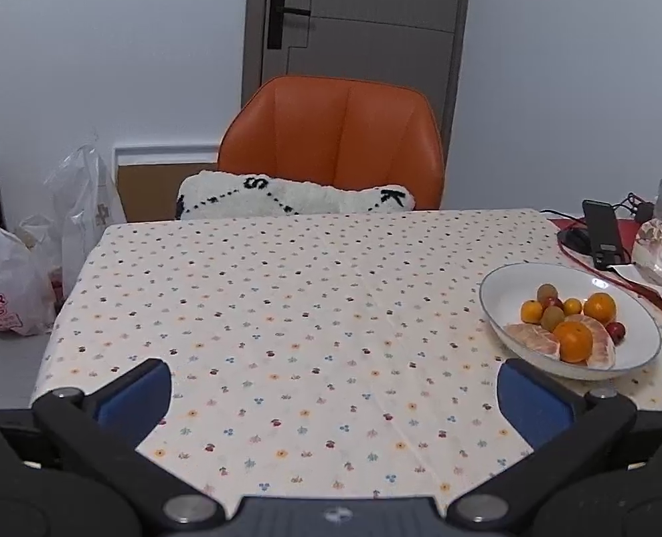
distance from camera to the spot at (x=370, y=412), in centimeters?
39 cm
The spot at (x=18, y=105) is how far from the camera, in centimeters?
154 cm
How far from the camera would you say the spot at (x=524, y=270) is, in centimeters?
55 cm
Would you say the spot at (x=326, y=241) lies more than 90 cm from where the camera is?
nope
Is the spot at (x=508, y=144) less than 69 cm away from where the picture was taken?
nope
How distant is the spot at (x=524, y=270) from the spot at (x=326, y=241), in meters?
0.26 m
